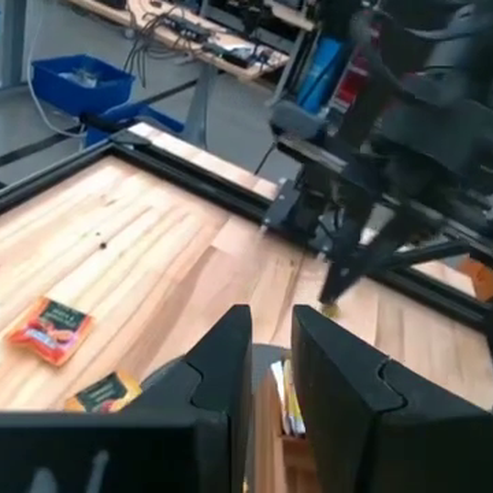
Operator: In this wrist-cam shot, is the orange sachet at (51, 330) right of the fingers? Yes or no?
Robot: No
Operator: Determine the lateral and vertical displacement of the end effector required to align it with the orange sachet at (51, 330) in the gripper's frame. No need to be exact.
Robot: 0.20m left / 0.18m down.
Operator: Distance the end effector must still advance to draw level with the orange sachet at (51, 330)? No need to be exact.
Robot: Approximately 0.31m.
